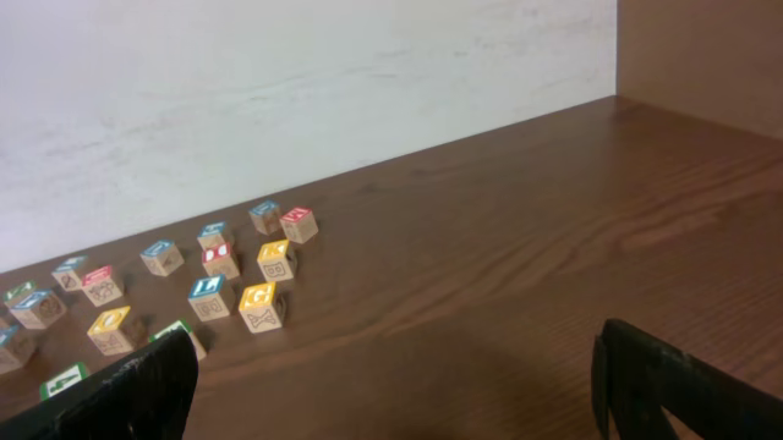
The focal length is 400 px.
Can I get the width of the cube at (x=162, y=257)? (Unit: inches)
It measures about 1.5 inches.
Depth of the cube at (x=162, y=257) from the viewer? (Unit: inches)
Roughly 18.2 inches from the viewpoint.
